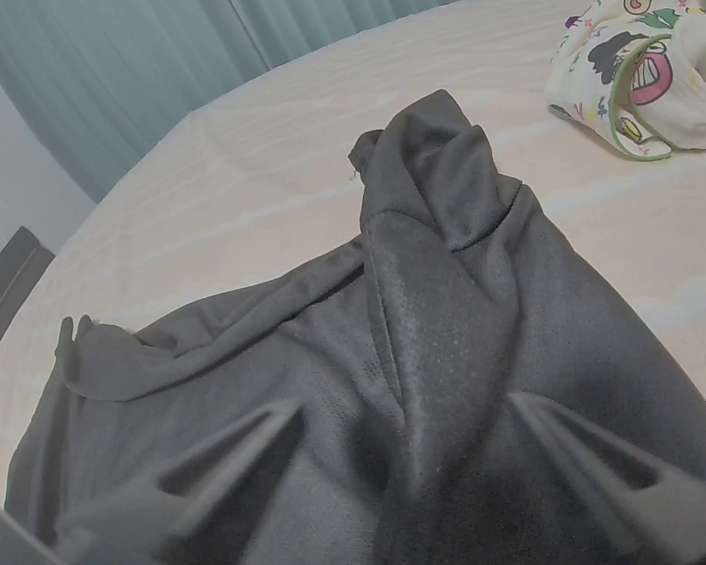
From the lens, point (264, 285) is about 190 mm away.
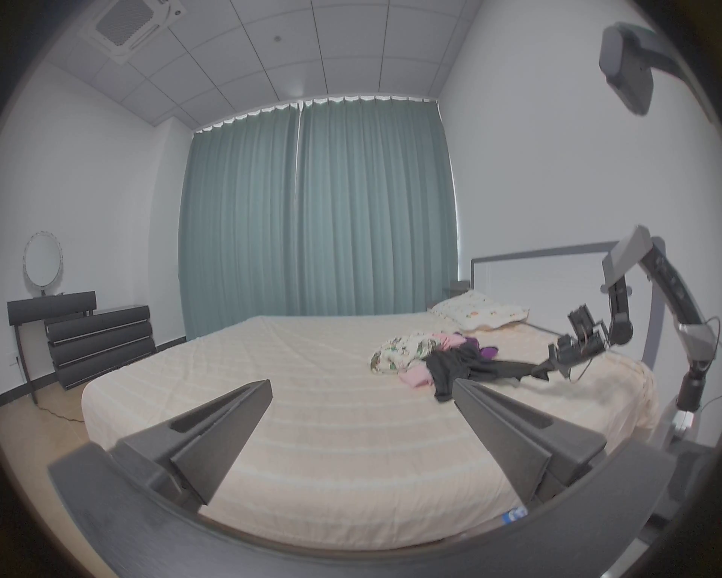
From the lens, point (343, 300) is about 1970 mm away.
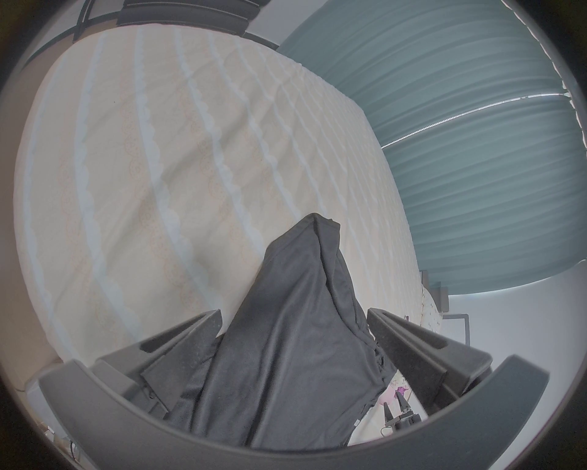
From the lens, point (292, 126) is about 276 mm away.
